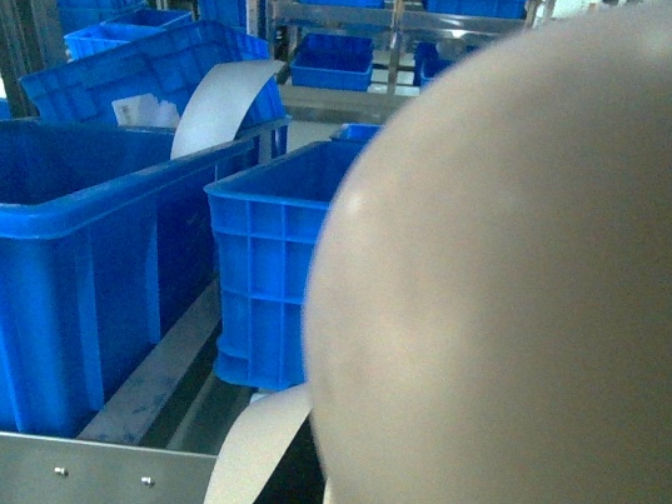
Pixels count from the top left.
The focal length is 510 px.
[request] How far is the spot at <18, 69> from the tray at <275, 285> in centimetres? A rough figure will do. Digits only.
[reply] 81
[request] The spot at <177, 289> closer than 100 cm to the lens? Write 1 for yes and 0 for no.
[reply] 1
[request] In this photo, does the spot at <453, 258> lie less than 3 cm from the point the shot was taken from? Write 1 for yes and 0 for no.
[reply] 0
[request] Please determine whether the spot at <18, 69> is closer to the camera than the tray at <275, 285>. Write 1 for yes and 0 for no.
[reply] 0
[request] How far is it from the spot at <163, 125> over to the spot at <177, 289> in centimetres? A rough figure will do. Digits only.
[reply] 40
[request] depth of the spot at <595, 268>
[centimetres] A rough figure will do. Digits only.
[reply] 5
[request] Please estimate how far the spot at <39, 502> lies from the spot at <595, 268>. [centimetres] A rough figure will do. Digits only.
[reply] 41
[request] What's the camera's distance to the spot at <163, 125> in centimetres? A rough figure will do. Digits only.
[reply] 79
